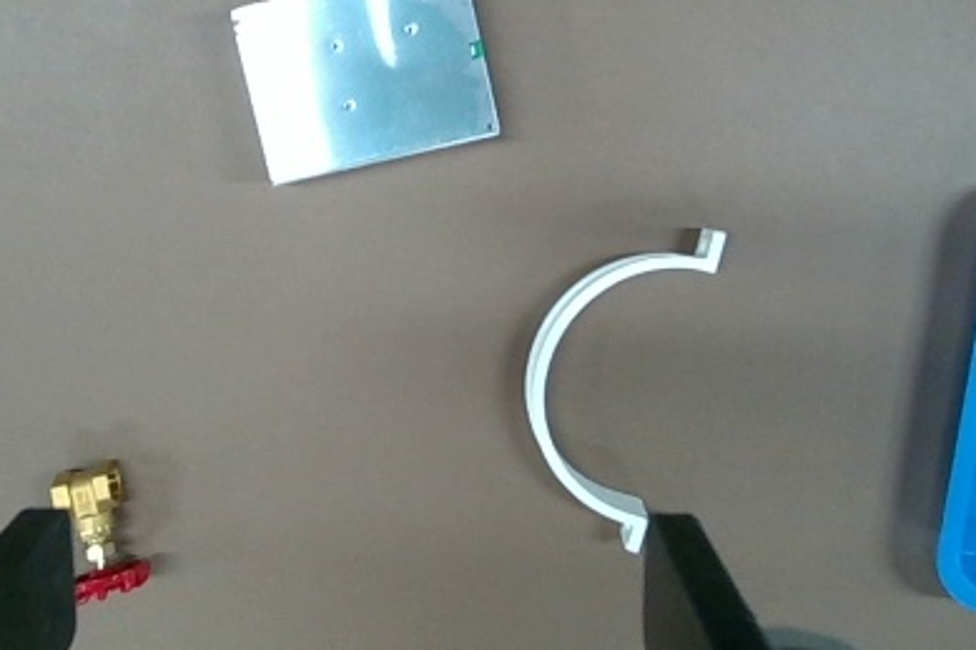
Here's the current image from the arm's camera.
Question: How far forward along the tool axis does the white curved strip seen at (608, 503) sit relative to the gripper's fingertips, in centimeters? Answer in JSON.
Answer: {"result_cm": 40.2}

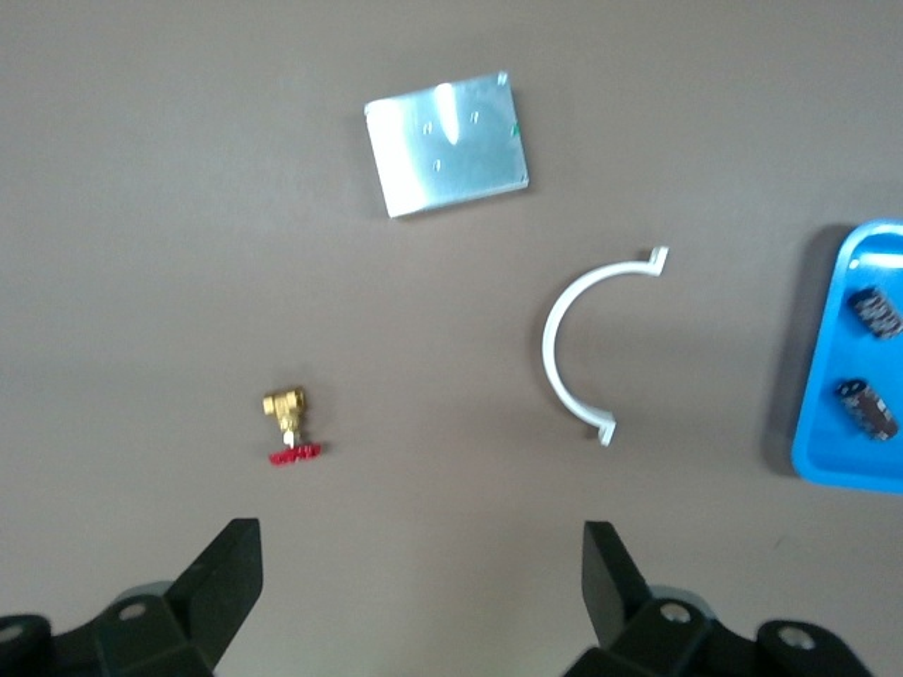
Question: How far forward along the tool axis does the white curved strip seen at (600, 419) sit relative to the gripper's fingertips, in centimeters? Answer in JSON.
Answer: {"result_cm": 37.6}

